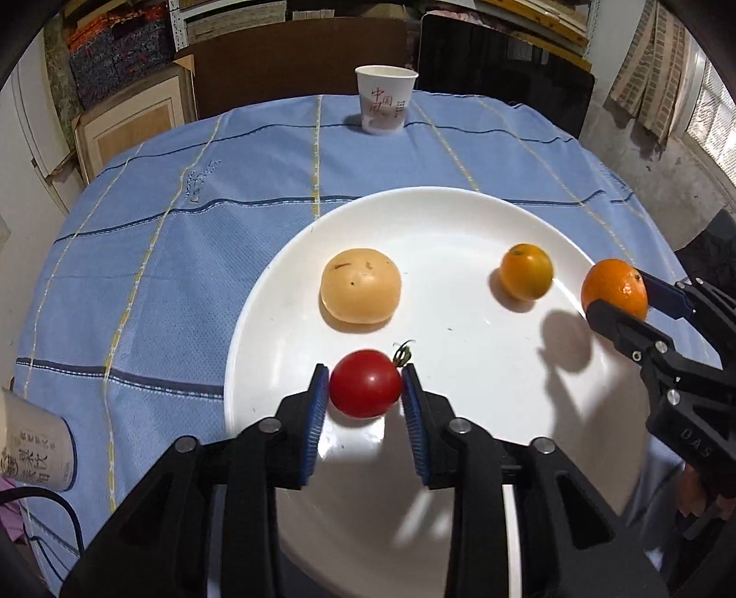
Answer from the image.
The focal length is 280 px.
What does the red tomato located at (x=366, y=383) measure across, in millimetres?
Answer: 29 mm
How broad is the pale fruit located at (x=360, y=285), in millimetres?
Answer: 42 mm
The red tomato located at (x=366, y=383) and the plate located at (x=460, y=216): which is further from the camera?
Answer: The plate
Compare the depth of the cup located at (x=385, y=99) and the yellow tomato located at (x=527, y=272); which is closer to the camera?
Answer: The yellow tomato
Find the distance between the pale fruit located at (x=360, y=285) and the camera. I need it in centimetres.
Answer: 13.7 cm
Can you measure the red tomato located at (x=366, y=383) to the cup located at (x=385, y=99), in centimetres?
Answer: 30.1 cm
